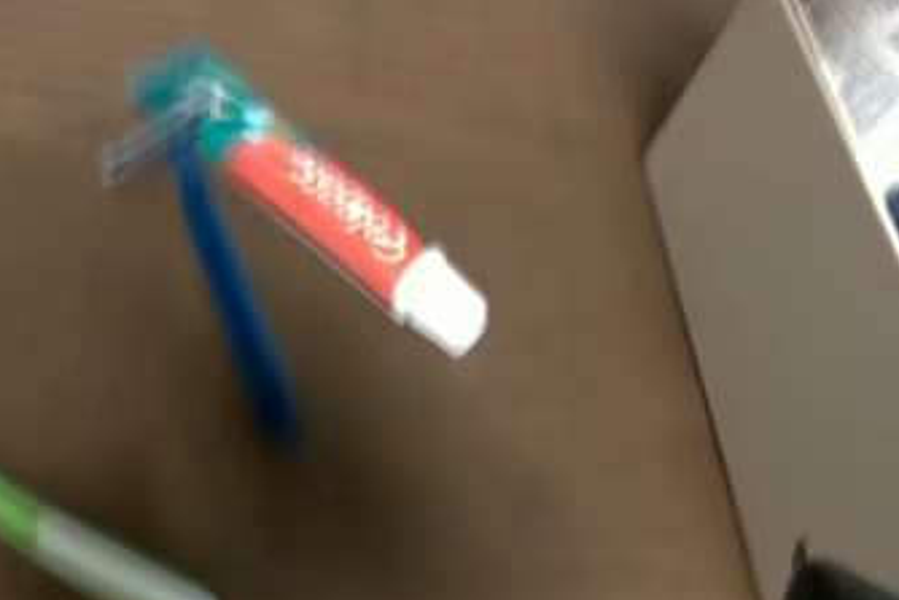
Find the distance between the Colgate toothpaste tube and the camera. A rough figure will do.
From the viewpoint of this photo, the Colgate toothpaste tube is 283 mm away.

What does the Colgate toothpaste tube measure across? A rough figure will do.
To grasp the Colgate toothpaste tube, the gripper must open about 25 mm.

